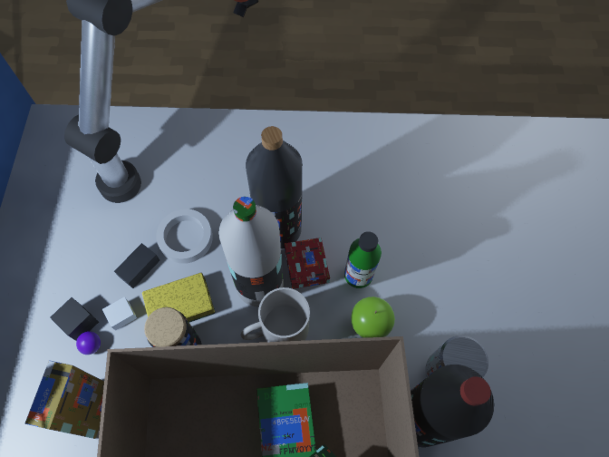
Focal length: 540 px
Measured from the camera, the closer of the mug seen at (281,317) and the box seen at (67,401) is the box.
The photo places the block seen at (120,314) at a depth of nine hundred forty-three millimetres.
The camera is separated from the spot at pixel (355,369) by nine hundred twenty-two millimetres.
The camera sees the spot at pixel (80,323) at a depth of nine hundred eleven millimetres.
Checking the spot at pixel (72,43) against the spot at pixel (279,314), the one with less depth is the spot at pixel (279,314).
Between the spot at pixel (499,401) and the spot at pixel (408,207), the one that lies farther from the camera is the spot at pixel (408,207).
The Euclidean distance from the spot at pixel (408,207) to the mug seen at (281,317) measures three hundred thirty-two millimetres.
